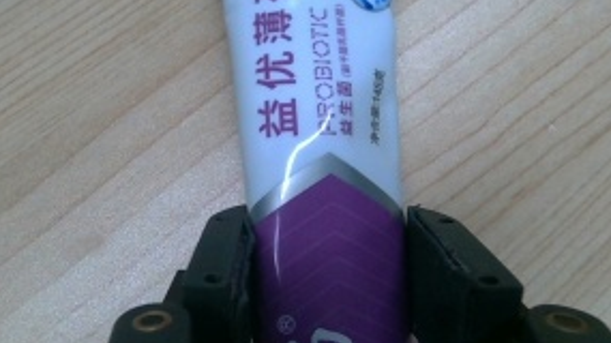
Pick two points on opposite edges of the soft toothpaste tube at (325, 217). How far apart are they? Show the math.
Actual span ~ 2.8 cm
Edge pixels: (253, 221), (398, 213)
Span in pixels = sqrt((398 - 253)**2 + (221 - 213)**2) = 145 px
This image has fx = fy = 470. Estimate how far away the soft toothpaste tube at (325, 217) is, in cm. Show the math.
Distance = focal length * actual span / span in pixels = 470 * 2.8 / 145 = 9.1 cm
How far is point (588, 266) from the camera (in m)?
0.114
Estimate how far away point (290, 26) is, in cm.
9.0
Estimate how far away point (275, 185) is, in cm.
8.6
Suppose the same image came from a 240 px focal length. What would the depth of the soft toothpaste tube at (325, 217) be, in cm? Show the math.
Distance = focal length * actual span / span in pixels = 240 * 2.8 / 145 = 4.6 cm
